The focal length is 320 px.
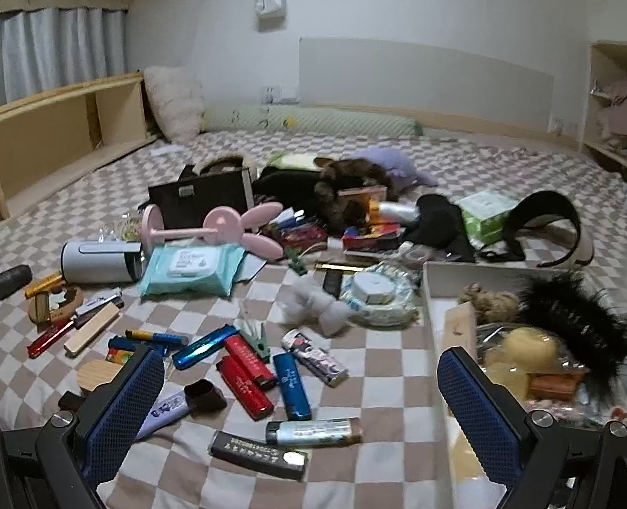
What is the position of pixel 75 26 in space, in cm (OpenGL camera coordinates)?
(-97.1, 95.1, -80.9)

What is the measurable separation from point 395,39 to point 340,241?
105.3cm

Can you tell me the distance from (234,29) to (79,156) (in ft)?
2.779

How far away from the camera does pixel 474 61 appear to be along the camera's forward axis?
41.96 inches

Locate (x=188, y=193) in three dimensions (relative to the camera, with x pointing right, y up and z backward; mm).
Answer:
(-220, 108, -538)

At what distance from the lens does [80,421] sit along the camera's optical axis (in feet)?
0.204

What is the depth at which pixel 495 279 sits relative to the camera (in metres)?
0.375

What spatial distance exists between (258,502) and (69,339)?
282 millimetres

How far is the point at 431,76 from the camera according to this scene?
1.142m

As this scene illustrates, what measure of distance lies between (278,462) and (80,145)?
4.407 feet

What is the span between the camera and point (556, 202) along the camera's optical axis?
47.2 centimetres

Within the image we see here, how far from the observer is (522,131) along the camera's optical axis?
1175mm

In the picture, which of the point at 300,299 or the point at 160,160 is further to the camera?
the point at 160,160

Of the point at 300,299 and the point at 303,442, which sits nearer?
the point at 303,442

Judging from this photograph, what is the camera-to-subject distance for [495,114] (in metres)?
1.169

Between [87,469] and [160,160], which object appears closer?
[87,469]

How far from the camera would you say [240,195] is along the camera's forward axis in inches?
20.24
